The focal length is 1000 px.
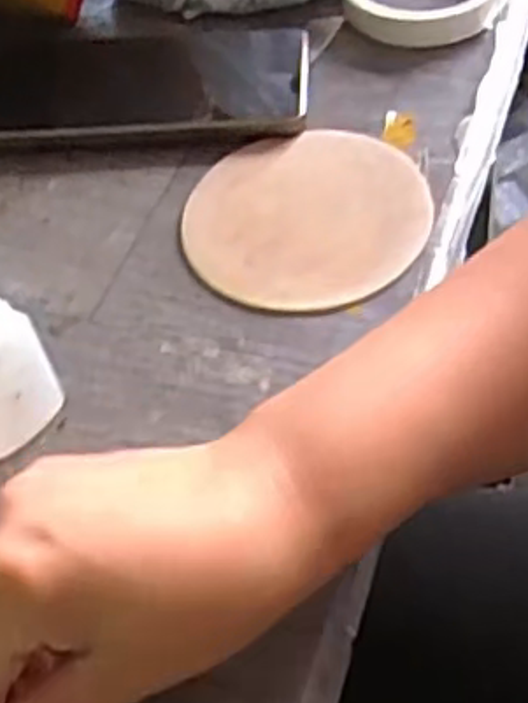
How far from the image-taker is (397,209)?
434mm

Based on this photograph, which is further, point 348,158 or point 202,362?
point 348,158

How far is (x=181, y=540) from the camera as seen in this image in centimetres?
27.8

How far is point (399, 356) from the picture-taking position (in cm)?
31.4

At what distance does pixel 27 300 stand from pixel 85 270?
2.7 centimetres

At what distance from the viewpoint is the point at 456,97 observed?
1.537 ft

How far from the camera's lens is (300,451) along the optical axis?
288mm

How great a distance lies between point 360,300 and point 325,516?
0.465 feet

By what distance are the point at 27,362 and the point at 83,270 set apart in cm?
8.4

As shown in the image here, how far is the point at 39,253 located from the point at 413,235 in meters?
0.16

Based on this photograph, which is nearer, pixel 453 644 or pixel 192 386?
pixel 192 386

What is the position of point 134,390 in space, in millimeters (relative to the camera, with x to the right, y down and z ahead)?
(-49, 14, 397)

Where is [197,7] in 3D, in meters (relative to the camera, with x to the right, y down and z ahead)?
(-0.036, -0.185, 0.532)

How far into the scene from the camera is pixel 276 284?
0.41 meters

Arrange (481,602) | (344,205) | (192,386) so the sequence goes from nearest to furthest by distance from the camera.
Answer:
1. (192,386)
2. (344,205)
3. (481,602)

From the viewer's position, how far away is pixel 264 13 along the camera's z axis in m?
0.53

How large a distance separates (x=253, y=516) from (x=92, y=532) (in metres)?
0.04

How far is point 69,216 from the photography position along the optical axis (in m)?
0.46

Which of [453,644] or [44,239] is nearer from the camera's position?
[44,239]

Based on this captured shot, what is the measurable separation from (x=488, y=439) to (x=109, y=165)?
0.821 feet

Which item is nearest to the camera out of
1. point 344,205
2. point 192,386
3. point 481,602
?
point 192,386

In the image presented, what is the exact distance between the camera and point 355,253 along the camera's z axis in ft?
1.38

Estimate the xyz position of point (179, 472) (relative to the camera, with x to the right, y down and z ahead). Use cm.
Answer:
(-2.4, 3.5, 29.9)
